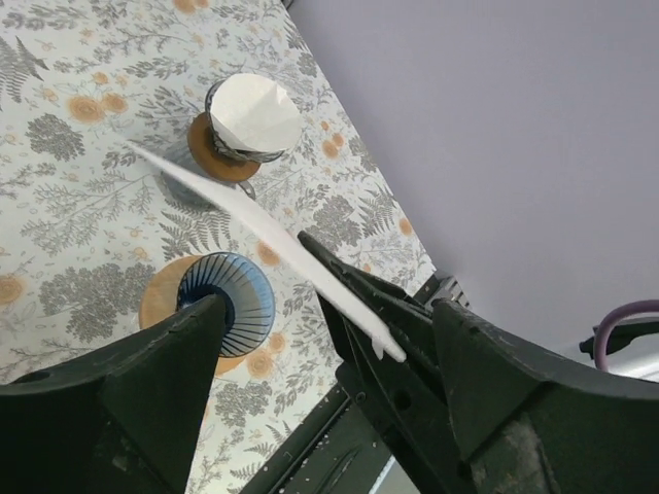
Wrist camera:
Prompt: Please give distance of the point at (170, 460) from the point at (196, 140). Report lengths in cm. Number only.
Response: 45.3

Prompt: 30 centimeters — is the point at (221, 246) closer than that to the camera? (yes/no)
Response: no

Prompt: Could you work out the distance between the point at (221, 246) and the point at (122, 368)? Report lengths in cm. Number only.
Response: 52.6

Prompt: So how far away from us is the point at (588, 125) in this picture? Report lengths in cm. Number only.
Response: 65.9

Prompt: The point at (170, 460) nearer to the lens than the point at (196, 140)? (yes/no)
Response: yes

Prompt: Assess if the point at (122, 368) is at a larger distance from the camera than the point at (246, 109). (yes/no)
Response: no

